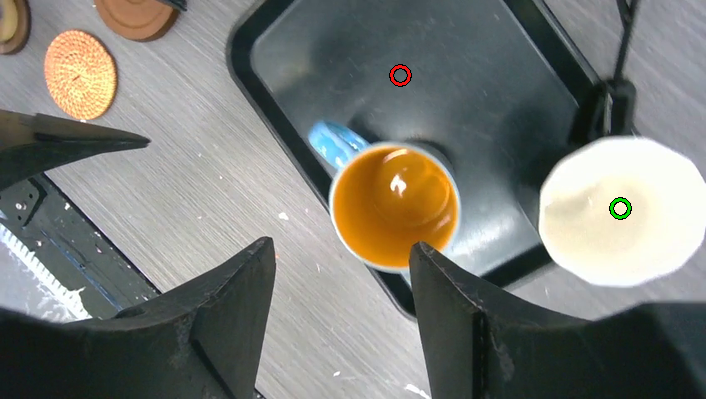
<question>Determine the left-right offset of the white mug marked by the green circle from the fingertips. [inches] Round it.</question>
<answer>Right by 7 inches</answer>
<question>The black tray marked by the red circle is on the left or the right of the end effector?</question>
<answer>Right</answer>
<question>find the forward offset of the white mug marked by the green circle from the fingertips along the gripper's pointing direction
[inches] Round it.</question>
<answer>2 inches</answer>
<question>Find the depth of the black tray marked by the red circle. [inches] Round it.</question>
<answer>13 inches</answer>
